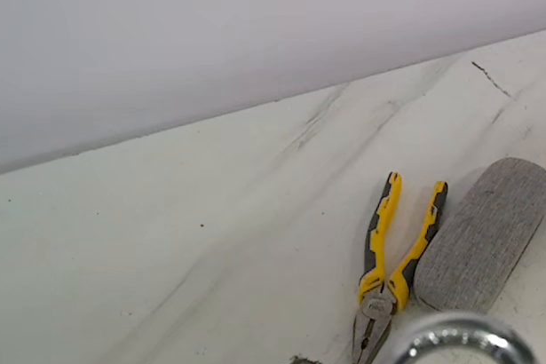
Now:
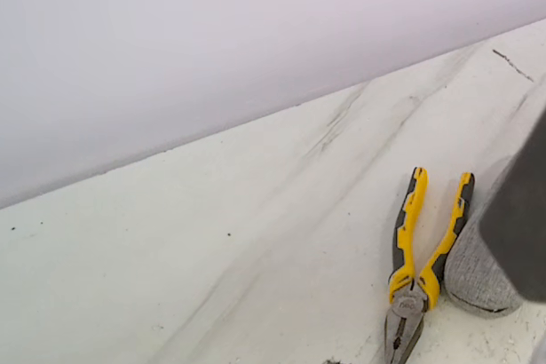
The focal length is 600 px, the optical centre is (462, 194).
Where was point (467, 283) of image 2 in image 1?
[435, 289]
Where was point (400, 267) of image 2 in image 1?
[371, 269]
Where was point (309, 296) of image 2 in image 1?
[279, 292]
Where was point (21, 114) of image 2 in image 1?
out of view
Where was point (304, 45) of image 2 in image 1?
[286, 42]
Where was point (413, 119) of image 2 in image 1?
[390, 124]
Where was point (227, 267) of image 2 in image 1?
[199, 258]
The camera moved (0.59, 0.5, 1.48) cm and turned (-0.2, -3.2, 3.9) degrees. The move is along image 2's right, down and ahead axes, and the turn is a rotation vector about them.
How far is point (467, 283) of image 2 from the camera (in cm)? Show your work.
In image 1: (435, 289)
Lens distortion: small
Without the rotation = (435, 289) rotated by (0.2, 3.2, -3.9) degrees = (475, 287)
Shift in x = 475 - 467 = 8 px, too small to triangulate
Depth ≈ 38.7 cm
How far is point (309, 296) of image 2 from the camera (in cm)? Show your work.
In image 1: (279, 292)
Lens distortion: small, but non-square pixels can throw off triangulation
Depth ≈ 41.4 cm
